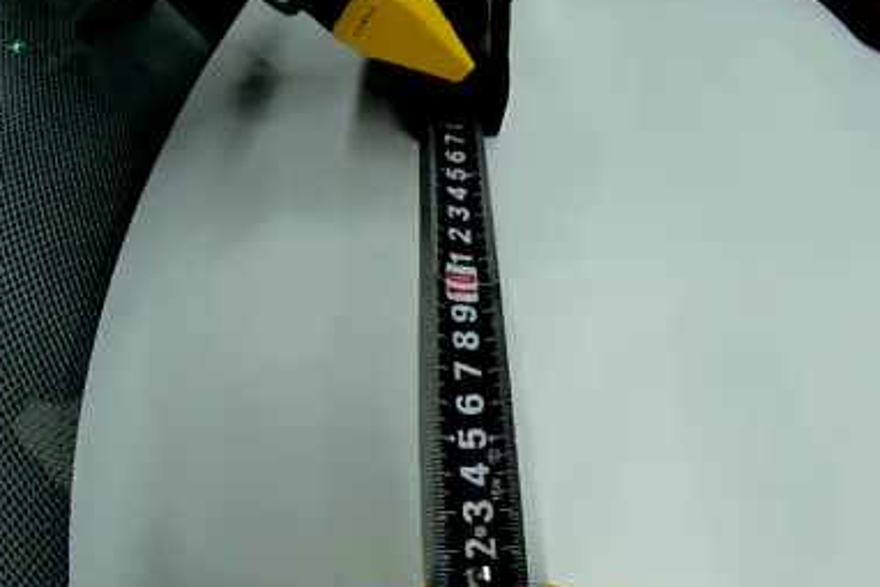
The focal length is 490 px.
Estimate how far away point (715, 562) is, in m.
0.12
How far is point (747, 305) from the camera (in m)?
0.15
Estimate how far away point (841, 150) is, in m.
0.19
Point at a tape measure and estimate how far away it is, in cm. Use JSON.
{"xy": [473, 489], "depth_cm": 11.8}
